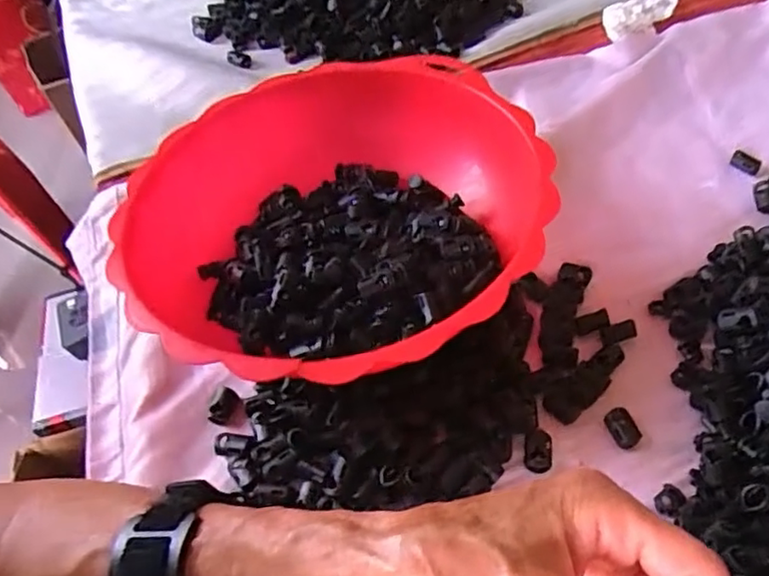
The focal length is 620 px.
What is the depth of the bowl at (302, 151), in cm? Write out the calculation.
Edges: (111, 219), (553, 219)
True size ≈ 26.8 cm
Apparent size = 553 - 111 = 442 px
Depth = focal length × true size / apparent size = 620 × 26.8 / 442 = 37.6 cm
